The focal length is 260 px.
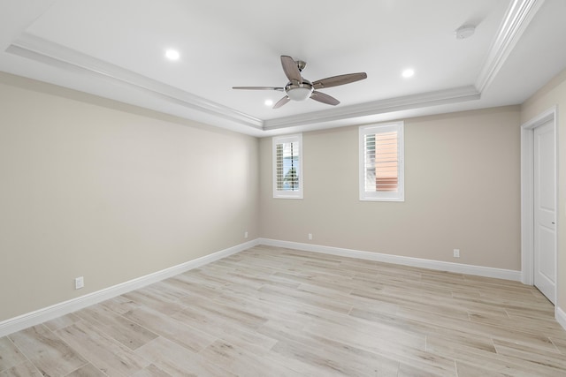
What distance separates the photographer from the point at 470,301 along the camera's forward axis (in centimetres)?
308

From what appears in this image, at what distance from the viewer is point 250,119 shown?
16.4ft

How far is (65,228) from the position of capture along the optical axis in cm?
292

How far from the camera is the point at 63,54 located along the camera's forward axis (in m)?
2.43

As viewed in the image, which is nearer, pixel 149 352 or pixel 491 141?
pixel 149 352

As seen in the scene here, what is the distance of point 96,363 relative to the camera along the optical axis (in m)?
2.09

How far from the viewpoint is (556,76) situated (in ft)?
8.63

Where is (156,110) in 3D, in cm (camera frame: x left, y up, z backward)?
(189, 117, -387)

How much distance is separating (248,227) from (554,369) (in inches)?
189

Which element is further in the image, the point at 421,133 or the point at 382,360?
the point at 421,133

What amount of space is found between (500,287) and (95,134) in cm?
560

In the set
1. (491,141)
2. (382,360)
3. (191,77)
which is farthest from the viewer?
(491,141)

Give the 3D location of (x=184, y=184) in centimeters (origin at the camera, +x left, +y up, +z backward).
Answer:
(165, 6, -432)

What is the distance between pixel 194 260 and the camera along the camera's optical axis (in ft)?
14.6

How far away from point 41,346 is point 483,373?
145 inches

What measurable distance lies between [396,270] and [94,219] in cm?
439

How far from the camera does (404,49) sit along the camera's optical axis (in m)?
2.52

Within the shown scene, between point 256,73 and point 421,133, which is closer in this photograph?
point 256,73

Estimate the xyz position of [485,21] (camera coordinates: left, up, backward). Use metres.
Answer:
(-1.62, 1.34, -2.07)

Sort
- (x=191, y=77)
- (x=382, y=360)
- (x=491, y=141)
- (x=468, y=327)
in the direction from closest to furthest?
1. (x=382, y=360)
2. (x=468, y=327)
3. (x=191, y=77)
4. (x=491, y=141)

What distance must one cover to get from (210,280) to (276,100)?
2.91 m

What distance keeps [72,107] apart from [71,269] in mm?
1866

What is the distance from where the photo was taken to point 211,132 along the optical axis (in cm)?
482
